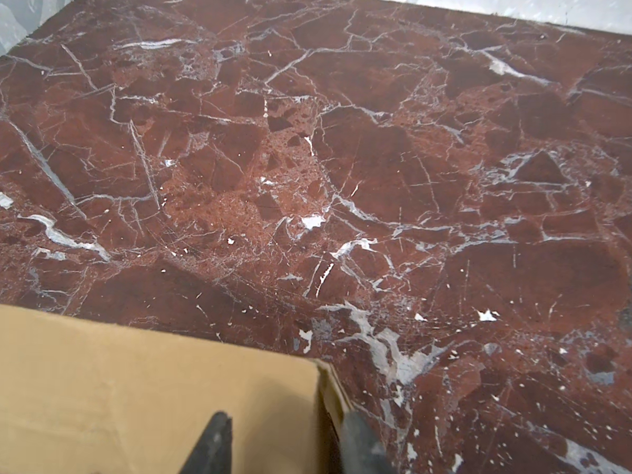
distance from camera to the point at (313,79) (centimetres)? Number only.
43.5

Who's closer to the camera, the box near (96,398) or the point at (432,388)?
box near (96,398)

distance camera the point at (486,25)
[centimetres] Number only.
47.5

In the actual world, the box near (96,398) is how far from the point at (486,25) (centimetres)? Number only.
55.6

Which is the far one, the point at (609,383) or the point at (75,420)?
point at (609,383)

